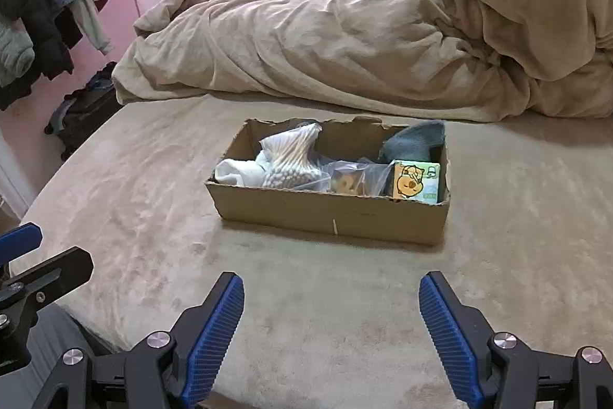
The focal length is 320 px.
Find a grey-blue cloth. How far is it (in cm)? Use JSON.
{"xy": [414, 142], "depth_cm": 35.5}
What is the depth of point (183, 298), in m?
0.313
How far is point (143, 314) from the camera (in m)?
0.303
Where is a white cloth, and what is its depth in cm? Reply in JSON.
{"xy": [237, 171], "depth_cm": 34.0}
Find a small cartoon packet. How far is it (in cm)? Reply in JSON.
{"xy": [417, 182], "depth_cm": 31.2}
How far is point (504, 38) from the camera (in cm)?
42.4
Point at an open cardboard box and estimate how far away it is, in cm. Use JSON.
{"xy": [330, 220], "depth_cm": 33.0}
